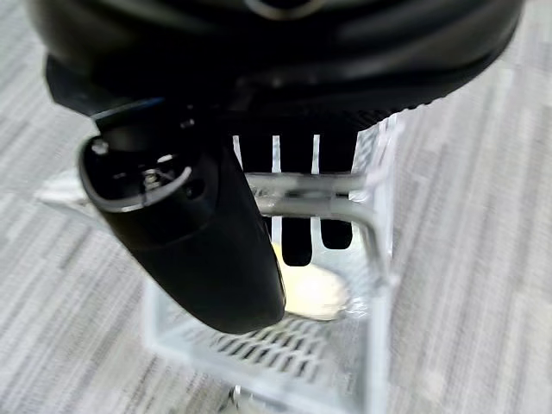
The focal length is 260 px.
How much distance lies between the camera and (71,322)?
24.48 inches

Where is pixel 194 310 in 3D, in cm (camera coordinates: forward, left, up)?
(7.7, 2.4, -2.8)

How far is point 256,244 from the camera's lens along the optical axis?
0.229ft

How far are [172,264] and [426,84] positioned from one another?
2.67 inches

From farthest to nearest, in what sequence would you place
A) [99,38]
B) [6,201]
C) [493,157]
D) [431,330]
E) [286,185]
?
[6,201] → [493,157] → [431,330] → [286,185] → [99,38]

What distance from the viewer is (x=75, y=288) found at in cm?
65.7

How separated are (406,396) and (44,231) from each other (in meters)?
0.989

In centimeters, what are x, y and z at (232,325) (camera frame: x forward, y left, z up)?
(8.2, 1.4, -3.5)

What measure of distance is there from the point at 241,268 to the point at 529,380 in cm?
68.2

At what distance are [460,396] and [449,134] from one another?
596mm

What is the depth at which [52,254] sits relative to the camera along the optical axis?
2.324 ft

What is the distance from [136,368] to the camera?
55.9 centimetres

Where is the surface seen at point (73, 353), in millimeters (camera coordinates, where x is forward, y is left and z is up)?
(590, 461, -317)

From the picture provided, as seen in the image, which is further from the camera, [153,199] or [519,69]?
[519,69]

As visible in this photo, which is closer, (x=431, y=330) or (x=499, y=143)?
(x=431, y=330)

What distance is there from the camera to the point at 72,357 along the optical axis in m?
0.587

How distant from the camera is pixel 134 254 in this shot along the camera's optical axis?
0.062 metres

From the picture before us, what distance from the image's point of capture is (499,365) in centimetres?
47.9

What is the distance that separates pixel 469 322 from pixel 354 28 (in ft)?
2.130

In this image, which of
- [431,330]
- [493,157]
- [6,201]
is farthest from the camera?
[6,201]

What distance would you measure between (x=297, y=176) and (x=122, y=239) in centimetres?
6.4

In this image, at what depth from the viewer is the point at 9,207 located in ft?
2.636

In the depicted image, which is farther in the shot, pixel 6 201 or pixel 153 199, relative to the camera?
pixel 6 201
